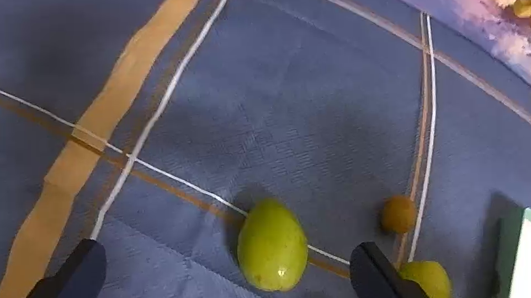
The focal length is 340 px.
More than 20 millimetres wide: is that true of the large green fruit @ column 274, row 251? (Y/N) -> Y.
What distance separates the small tan round fruit @ column 399, row 211 from the large green fruit @ column 274, row 251, in mm? Digits only. -> 94
